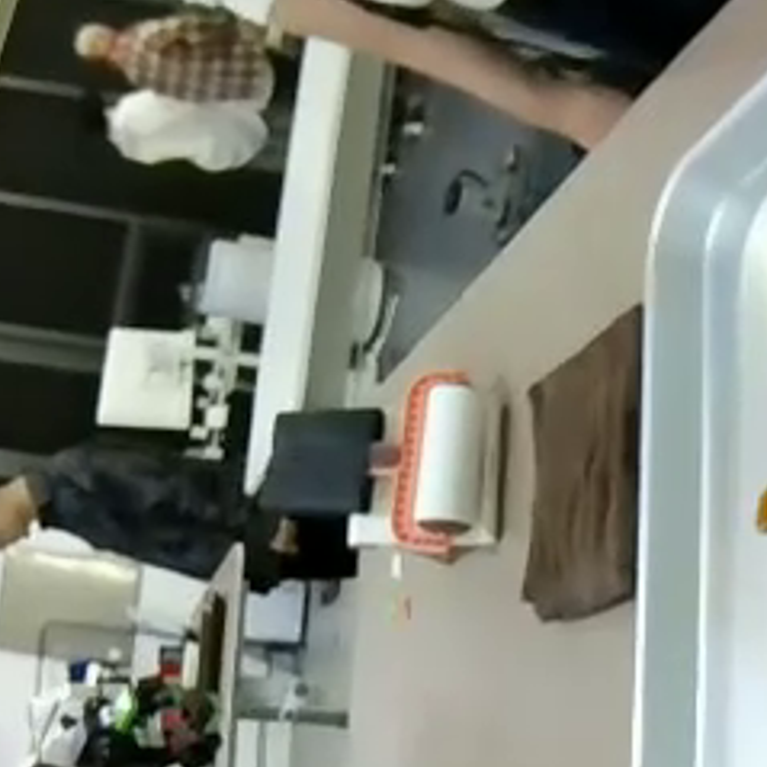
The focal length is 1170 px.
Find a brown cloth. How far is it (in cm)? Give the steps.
Position in the image: (588, 399)
Opposite edges: (578, 618), (588, 346)
Apparent span = √((588 - 578)² + (618 - 346)²) = 272 px
Real span ≈ 16.4 cm
Depth = focal length · real span / apparent span = 1170 · 16.4 / 272 = 70.5 cm
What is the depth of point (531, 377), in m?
0.815
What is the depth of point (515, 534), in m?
0.804
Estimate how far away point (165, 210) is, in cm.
607.7
